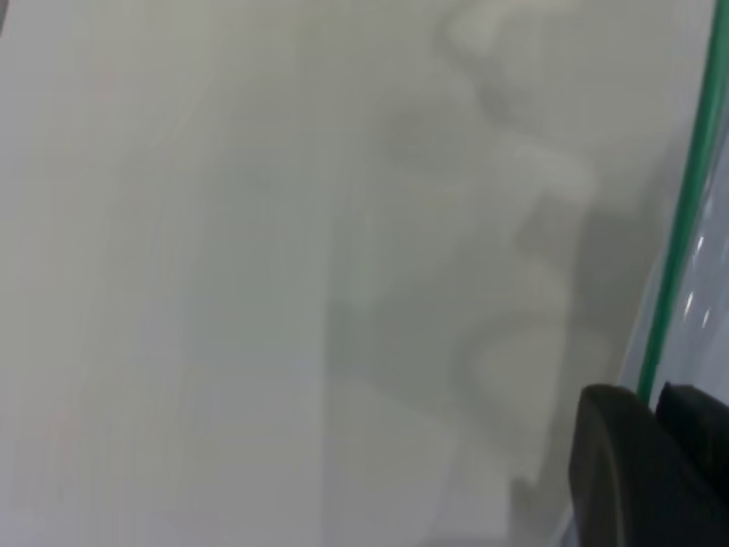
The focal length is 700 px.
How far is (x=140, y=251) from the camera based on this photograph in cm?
31.0

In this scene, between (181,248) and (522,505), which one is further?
(181,248)

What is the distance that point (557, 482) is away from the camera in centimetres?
23.3

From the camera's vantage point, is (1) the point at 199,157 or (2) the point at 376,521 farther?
(1) the point at 199,157

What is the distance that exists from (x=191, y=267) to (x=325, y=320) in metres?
0.069

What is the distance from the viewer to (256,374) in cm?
27.0

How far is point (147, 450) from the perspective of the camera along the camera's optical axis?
266 mm

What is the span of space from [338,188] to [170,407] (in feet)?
0.371

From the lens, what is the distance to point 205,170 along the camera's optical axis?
1.053ft

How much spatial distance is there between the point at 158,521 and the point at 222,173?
0.151 m

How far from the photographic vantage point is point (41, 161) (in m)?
0.339

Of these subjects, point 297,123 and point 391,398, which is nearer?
point 391,398

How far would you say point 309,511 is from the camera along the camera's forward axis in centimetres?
24.5

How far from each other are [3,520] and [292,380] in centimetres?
12.1

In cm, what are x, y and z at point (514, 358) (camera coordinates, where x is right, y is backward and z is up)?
(5.2, -25.5, -2.8)

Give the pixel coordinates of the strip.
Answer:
(684, 228)

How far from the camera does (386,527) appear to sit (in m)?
0.237

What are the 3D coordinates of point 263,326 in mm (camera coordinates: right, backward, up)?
(-43, -279, -18)
